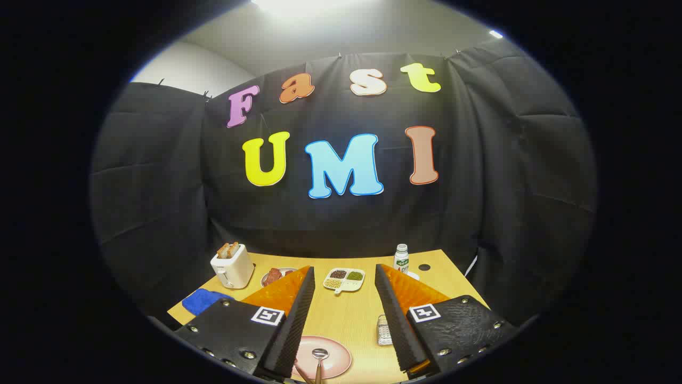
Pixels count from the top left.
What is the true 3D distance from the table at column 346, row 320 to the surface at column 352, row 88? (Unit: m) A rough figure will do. around 1.00m
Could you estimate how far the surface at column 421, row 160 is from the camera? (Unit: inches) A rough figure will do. around 26in
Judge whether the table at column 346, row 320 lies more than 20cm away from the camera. yes
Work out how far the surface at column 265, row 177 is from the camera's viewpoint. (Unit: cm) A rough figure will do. around 77cm
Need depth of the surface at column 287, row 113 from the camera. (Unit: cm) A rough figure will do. around 69cm
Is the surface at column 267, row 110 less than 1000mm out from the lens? yes
